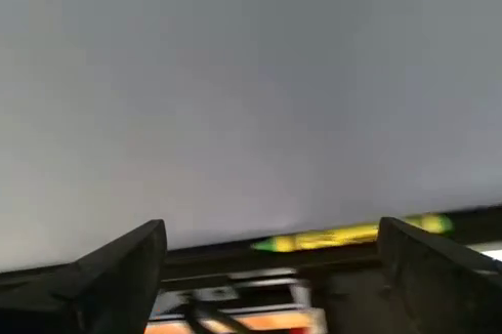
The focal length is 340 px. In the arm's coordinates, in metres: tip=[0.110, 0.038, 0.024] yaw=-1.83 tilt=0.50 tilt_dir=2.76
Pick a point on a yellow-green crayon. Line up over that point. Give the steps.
Yellow-green crayon: at (354, 235)
Where the gripper would land: (274, 165)
Gap right in the picture ≈ 0.042 m
Gap up in the picture ≈ -0.046 m
Picture right, in the arm's axes = (cos(yaw), sin(yaw)) = (cos(-1.83), sin(-1.83)) = (-0.256, -0.967)
Picture up, in the arm's axes = (-sin(yaw), cos(yaw)) = (0.967, -0.256)
Move = gap right * picture right + gap up * picture up = 0.042 * (-0.256, -0.967) + (-0.046) * (0.967, -0.256) = (-0.055, -0.029) m
Target = tip + move = (0.110, 0.038) + (-0.055, -0.029) = (0.055, 0.009) m
Distance to move = sqrt((-0.055)^2 + (-0.029)^2) = 0.062 m
Lined up already (within 0.02 m)? 0.062 >= 0.02, so no
